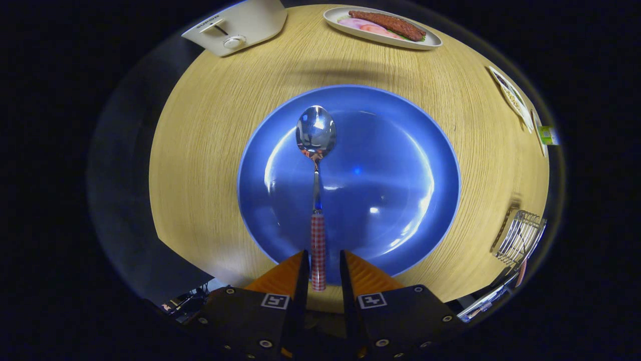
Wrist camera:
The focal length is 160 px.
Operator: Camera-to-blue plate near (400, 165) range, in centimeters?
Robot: 14.4 cm
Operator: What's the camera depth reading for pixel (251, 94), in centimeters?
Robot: 15.9 cm
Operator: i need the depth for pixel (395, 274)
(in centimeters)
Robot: 13.3 cm
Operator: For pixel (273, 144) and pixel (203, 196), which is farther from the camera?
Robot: pixel (203, 196)
